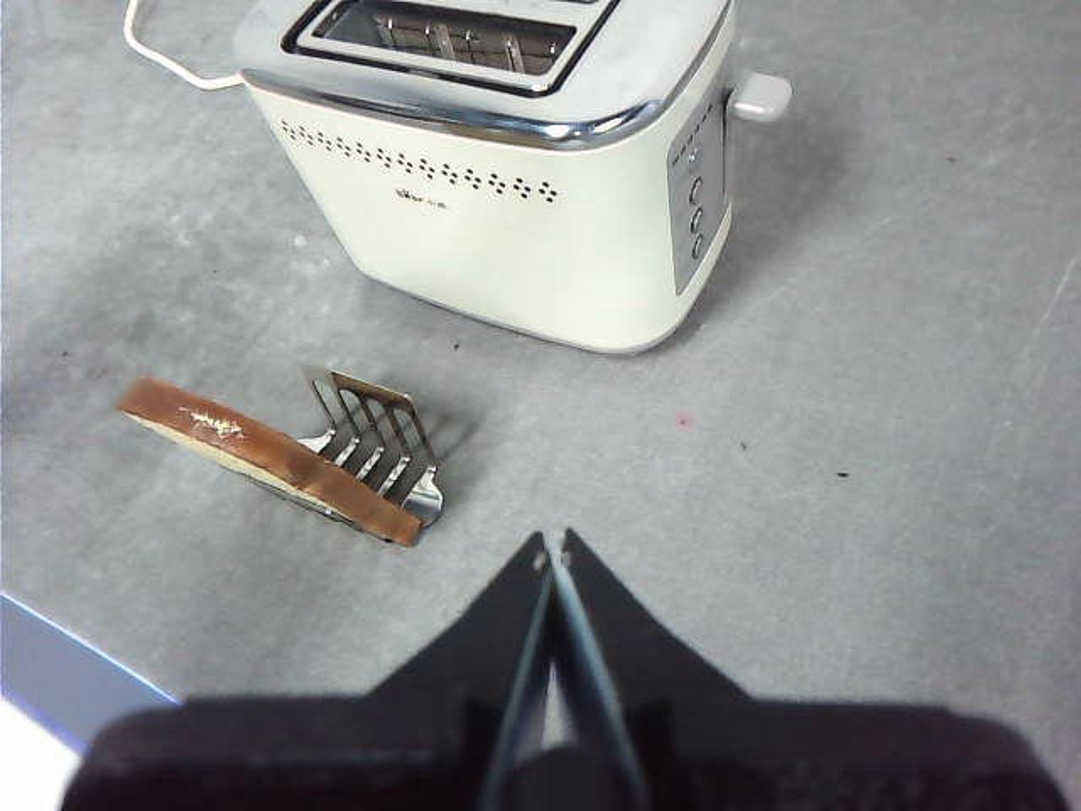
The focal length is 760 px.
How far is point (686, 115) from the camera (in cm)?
34.7
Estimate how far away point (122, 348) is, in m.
0.55
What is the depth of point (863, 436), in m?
0.42
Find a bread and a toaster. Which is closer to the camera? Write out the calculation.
Bread: at (245, 446), depth ≈ 30.2 cm
Toaster: at (516, 161), depth ≈ 34.0 cm
Comparison: 30.2 < 34.0
Closer to the camera: bread
